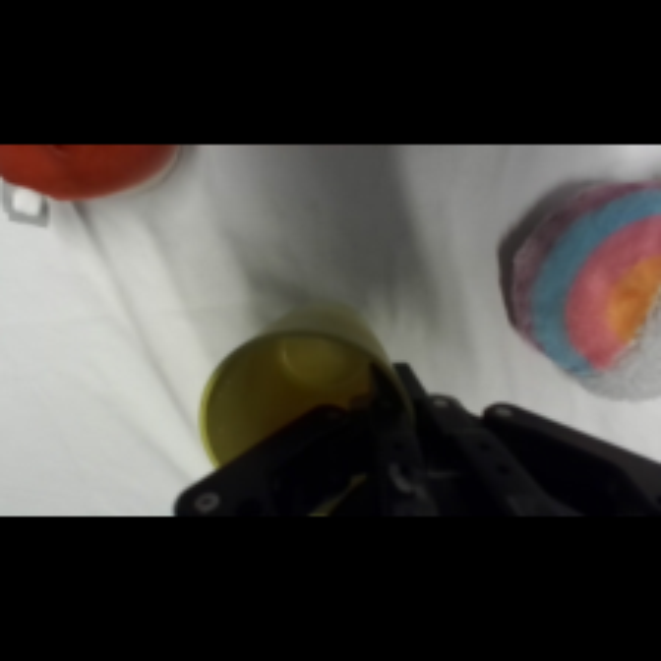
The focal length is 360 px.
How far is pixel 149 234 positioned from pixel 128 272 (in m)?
0.028

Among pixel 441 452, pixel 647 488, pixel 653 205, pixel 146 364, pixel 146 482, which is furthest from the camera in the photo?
pixel 146 482

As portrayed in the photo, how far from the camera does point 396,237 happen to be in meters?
0.216

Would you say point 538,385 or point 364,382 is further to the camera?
point 538,385

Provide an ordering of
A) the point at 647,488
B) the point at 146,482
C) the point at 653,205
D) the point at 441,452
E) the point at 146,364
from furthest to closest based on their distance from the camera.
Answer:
the point at 146,482 → the point at 146,364 → the point at 653,205 → the point at 441,452 → the point at 647,488

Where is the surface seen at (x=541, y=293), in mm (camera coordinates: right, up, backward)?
(115, 20, -195)

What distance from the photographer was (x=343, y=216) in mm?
212

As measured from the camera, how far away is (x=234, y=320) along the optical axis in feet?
0.759

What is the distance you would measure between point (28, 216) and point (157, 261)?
2.47 inches

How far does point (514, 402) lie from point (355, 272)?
145mm

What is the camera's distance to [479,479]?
0.083 metres

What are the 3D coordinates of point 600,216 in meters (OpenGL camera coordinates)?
(0.136, 0.057, -0.180)

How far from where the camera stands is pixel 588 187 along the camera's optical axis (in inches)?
7.86

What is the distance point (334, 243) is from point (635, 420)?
24.7 cm

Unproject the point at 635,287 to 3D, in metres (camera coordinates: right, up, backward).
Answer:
(0.149, 0.021, -0.174)

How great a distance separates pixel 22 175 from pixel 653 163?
0.323 m

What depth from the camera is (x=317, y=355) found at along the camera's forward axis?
20.9 cm

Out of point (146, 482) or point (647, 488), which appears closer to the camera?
point (647, 488)

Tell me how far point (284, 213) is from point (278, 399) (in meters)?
0.108

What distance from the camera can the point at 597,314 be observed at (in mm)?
182

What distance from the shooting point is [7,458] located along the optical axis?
0.860ft

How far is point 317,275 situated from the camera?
0.223 metres

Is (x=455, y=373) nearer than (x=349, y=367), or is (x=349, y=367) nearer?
(x=349, y=367)
